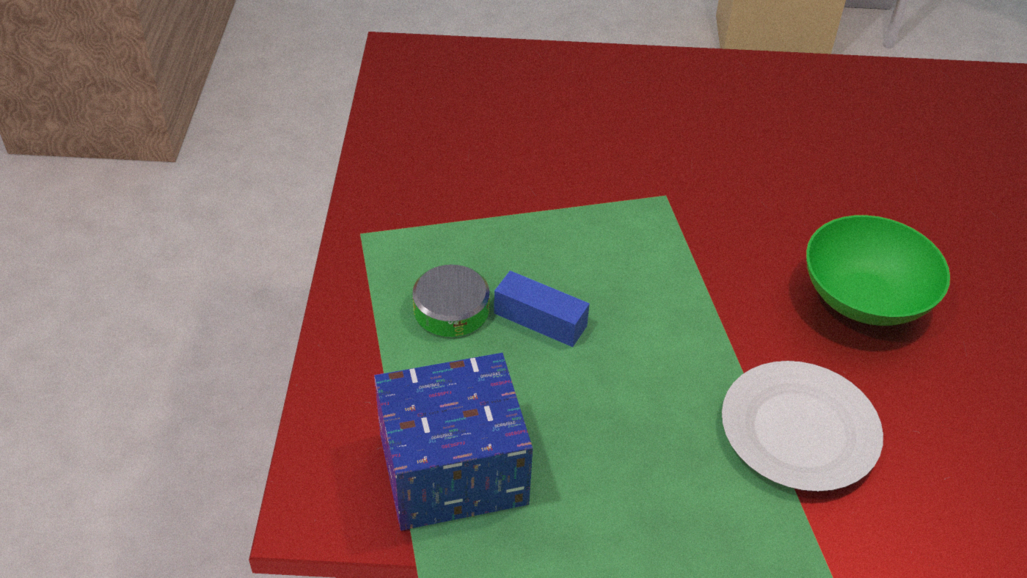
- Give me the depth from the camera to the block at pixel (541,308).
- 1.25 metres.
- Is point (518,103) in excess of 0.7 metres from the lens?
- Yes
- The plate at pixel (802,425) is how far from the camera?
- 1.19 metres from the camera.
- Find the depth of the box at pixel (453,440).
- Roughly 1.06 metres.
